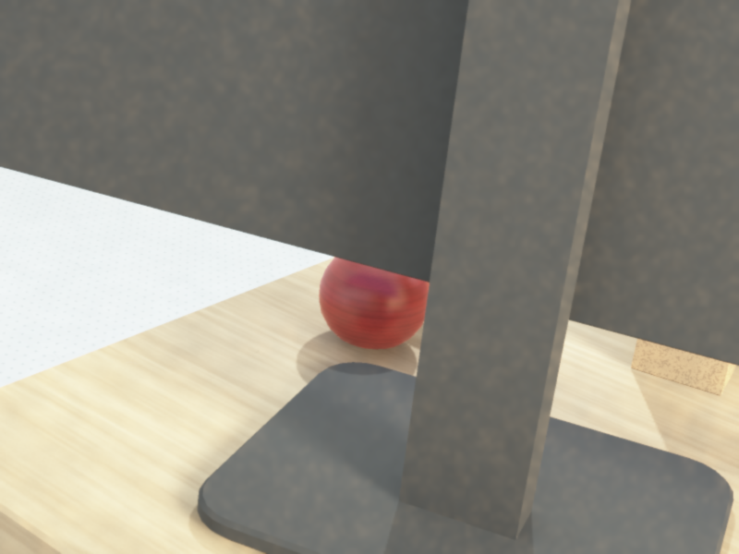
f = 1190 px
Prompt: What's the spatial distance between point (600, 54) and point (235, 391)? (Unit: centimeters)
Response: 28.7 cm

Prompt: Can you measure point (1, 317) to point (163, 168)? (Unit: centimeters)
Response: 151.7 cm

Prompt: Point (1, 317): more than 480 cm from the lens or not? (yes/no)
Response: no

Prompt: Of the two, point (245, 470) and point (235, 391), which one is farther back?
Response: point (235, 391)

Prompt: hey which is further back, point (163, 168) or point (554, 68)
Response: point (163, 168)

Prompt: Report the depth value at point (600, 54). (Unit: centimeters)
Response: 42.9 cm

